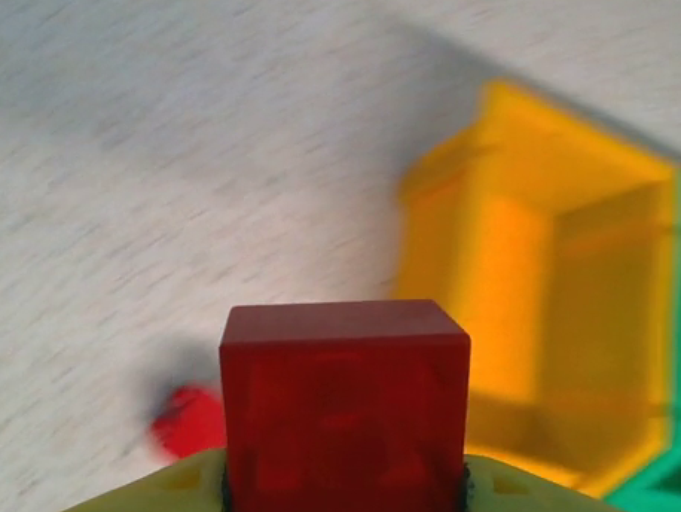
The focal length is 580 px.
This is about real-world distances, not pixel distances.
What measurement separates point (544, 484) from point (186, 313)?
210 millimetres

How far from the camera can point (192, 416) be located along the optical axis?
0.226 meters

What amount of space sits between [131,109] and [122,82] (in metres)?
0.014

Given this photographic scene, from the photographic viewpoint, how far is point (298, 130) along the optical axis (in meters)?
0.301

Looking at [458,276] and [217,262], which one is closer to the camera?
[458,276]

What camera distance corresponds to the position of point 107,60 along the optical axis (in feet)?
0.889

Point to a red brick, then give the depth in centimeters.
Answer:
[344,439], 7.3 centimeters

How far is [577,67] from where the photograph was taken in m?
0.389

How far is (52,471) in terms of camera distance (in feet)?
0.756

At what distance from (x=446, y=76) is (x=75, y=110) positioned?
20.5 centimetres

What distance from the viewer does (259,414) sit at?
71 millimetres

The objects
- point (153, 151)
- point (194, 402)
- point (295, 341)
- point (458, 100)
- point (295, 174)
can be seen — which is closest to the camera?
point (295, 341)

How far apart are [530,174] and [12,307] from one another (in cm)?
25.4

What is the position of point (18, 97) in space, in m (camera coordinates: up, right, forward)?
(0.069, -0.141, 0.253)

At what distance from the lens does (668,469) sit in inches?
10.39

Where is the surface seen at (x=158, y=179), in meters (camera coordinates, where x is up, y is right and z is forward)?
(0.035, -0.085, 0.269)

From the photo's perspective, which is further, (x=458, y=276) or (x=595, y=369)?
(x=595, y=369)

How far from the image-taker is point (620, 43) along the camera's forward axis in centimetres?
41.0
